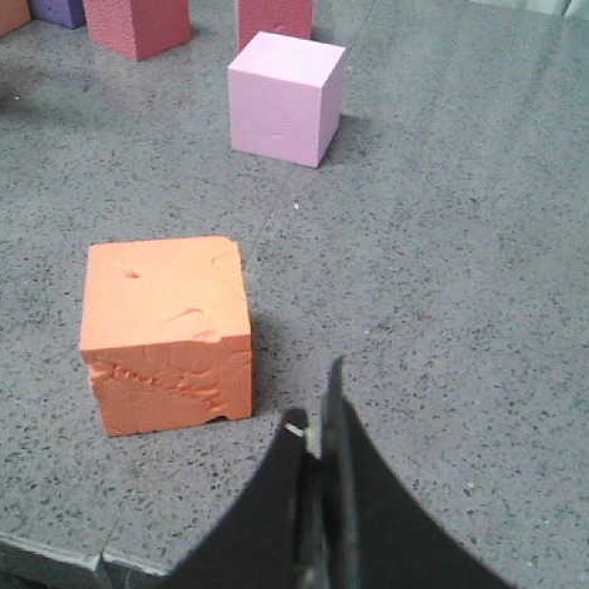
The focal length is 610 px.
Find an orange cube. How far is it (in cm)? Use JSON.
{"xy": [169, 332], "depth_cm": 23.4}
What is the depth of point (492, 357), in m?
0.313
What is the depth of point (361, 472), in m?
0.087
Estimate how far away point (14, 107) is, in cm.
45.4
